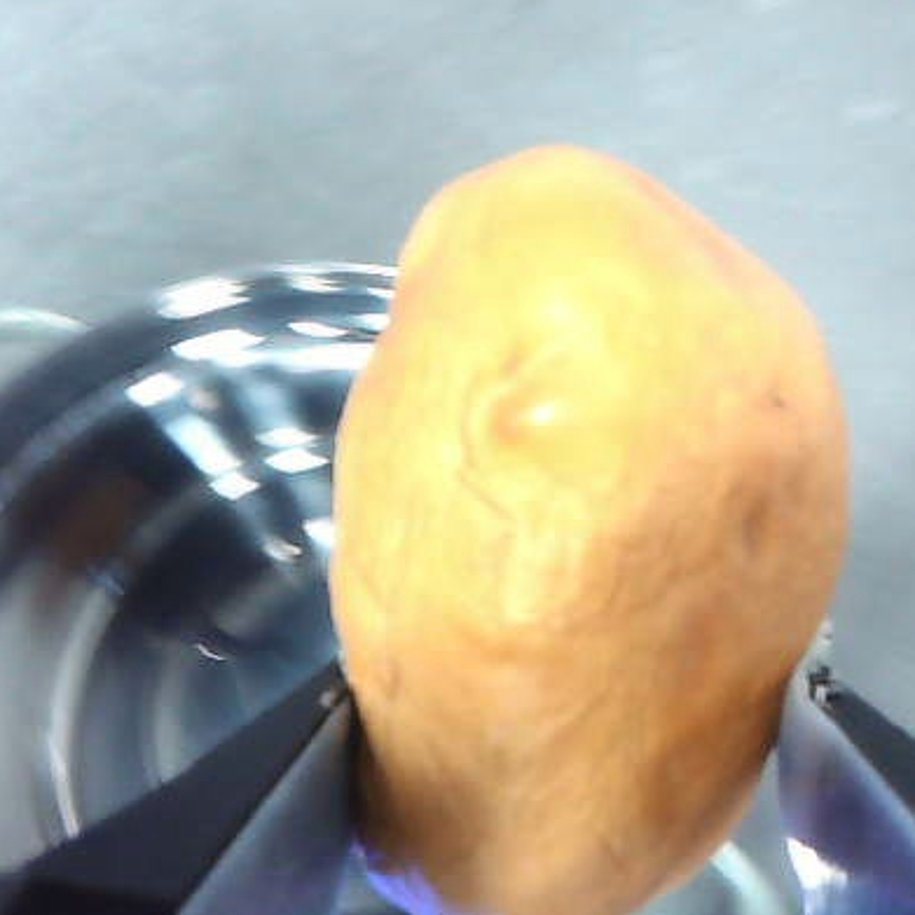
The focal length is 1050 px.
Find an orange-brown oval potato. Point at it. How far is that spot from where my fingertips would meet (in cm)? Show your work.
Where the fingertips would meet: pixel (572, 682), depth ≈ 13.4 cm
Orange-brown oval potato: pixel (593, 441), depth ≈ 9.5 cm
Ahead = object depth - fingertip depth = 9.5 - 13.4 = -3.9 cm
Right of the fingertips ≈ 0.2 cm
Down from the fingertips ≈ -2.9 cm
Total distance = √(ahead² + right² + down²) = √((-3.9)² + 0.2² + (-2.9)²) = 4.9 cm
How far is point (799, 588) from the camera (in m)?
0.117
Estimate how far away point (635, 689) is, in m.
0.103
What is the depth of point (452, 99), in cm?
50.6
